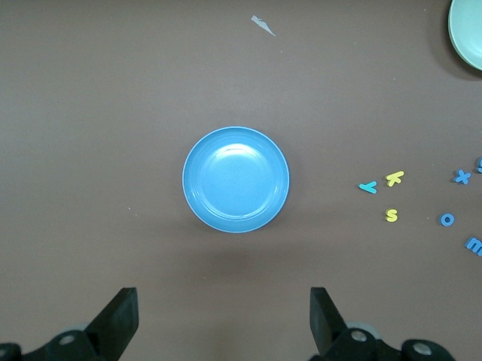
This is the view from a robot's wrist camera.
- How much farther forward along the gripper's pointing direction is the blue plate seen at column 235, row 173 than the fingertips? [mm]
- Looks like 395mm.
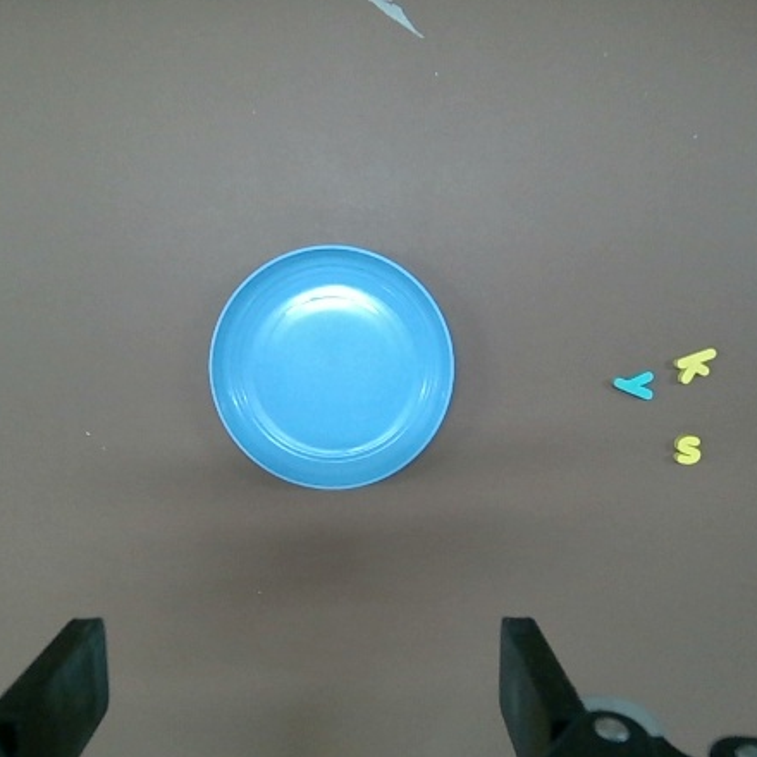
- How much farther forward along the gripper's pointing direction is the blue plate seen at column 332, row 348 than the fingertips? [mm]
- Looks like 395mm.
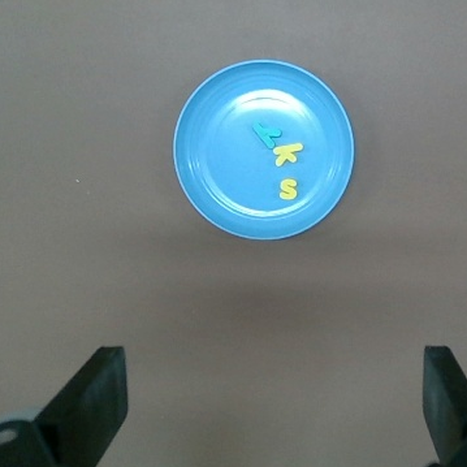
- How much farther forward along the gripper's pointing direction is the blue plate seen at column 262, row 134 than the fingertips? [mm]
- Looks like 408mm.
